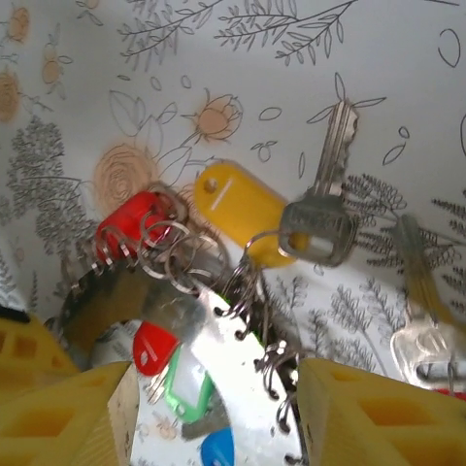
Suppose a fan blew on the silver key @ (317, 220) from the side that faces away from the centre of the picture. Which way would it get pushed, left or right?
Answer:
Left.
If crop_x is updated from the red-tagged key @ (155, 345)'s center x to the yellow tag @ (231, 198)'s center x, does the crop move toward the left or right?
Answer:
Right.
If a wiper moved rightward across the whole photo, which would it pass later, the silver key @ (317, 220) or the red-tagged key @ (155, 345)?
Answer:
The silver key.
